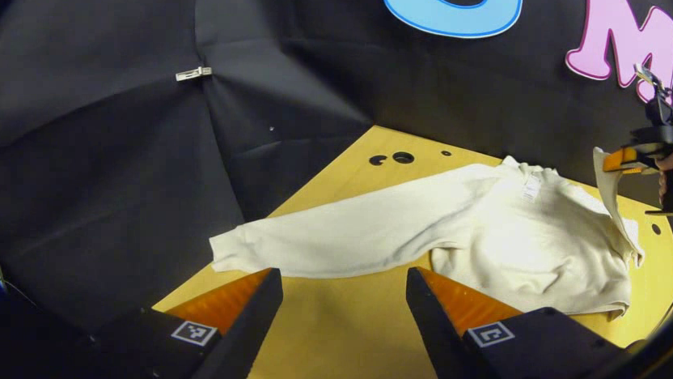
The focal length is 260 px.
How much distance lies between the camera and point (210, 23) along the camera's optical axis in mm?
502

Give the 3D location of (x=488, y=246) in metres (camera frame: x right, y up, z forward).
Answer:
(0.255, -0.119, 0.379)

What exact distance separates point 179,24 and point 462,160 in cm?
86.0

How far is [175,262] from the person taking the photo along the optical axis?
26.50 inches

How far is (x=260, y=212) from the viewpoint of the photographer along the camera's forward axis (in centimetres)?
85.6

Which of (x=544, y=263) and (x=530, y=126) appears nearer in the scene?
(x=544, y=263)

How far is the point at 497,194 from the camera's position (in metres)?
0.491

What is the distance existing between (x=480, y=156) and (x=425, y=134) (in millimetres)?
173

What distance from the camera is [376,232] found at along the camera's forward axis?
440mm

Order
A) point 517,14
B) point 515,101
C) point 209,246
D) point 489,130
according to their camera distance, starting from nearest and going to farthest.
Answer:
point 517,14, point 515,101, point 489,130, point 209,246

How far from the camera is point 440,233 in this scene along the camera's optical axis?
0.403 metres

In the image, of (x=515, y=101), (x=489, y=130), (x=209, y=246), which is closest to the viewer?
(x=515, y=101)

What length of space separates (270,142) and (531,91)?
0.729 meters

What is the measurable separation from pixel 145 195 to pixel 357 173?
1.875ft

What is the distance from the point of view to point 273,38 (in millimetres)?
595

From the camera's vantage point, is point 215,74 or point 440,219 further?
point 215,74

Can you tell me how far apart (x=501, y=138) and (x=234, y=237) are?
2.154ft

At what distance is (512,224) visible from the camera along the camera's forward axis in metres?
0.420

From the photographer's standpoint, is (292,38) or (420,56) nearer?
(420,56)

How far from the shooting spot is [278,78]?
661 mm

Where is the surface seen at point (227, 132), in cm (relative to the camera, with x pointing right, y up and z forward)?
(-31.7, 17.9, 68.5)

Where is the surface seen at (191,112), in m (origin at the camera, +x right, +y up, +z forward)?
(-0.398, 0.221, 0.595)

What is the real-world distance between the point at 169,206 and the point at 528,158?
0.999 metres
